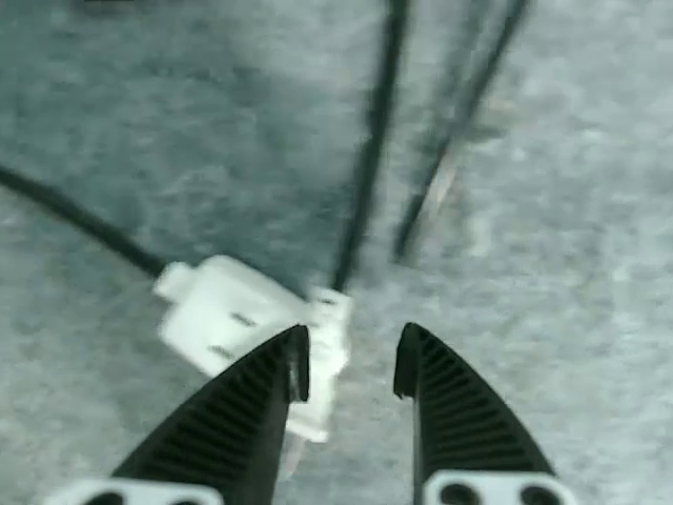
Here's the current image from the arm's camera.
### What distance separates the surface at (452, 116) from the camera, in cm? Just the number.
13.2

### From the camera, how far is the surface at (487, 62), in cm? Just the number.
12.8

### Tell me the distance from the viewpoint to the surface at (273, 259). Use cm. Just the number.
14.6

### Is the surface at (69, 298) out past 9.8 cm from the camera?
Yes.

